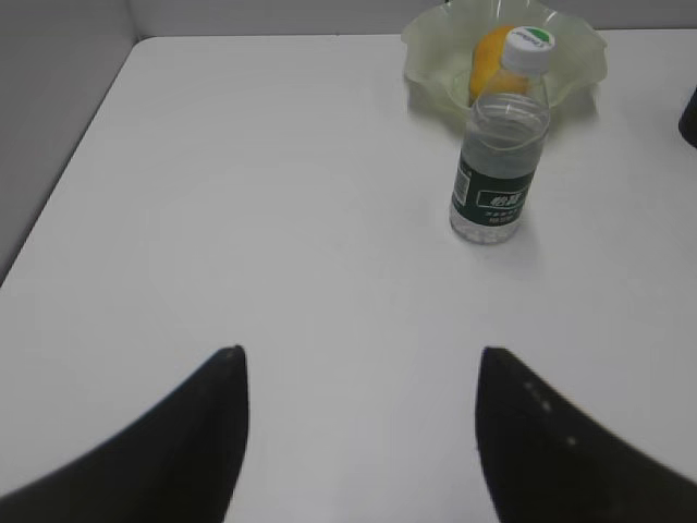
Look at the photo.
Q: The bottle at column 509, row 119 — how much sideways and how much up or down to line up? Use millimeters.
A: To point right at the bottle at column 509, row 119, I need to shift 103 mm to the right and 23 mm up.
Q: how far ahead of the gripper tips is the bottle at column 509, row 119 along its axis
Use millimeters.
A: Measured along the approach axis, the fingertips are short of the bottle at column 509, row 119 by 269 mm.
